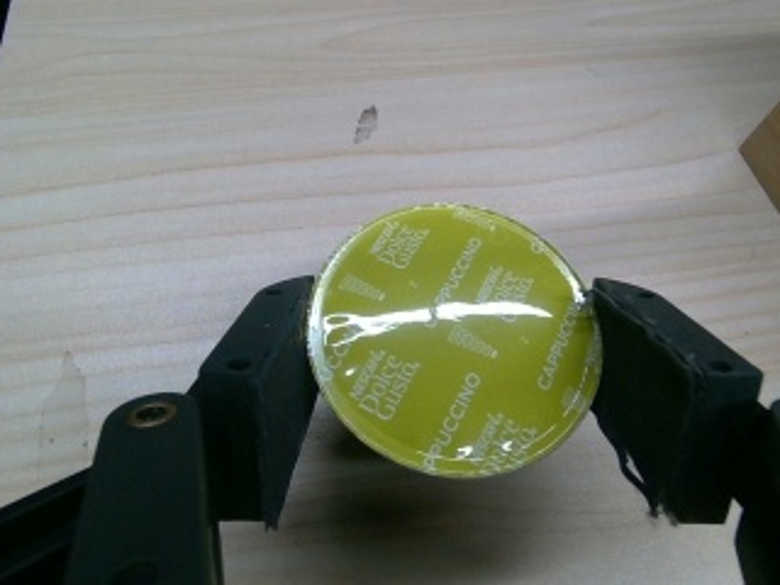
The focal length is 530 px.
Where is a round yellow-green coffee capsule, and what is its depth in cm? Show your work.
Pixel: (457, 352)
Endpoints: (308, 341), (598, 341)
Size in the image = 598 - 308 = 290 px
True size ≈ 4.7 cm
Distance = focal length × true size / size in the image = 530 × 4.7 / 290 = 8.6 cm
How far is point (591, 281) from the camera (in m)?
0.143
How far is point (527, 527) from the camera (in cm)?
11.2
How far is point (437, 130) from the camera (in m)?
0.166
